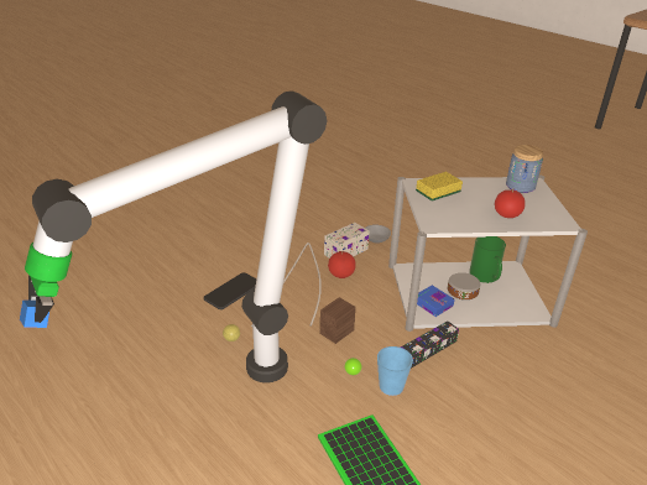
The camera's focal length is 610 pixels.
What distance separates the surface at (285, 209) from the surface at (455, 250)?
About 0.83 meters, straight-line.
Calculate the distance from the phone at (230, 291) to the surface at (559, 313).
It's about 0.86 meters.
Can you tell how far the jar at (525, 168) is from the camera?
It's 1.52 meters away.
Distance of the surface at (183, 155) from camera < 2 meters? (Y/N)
Y
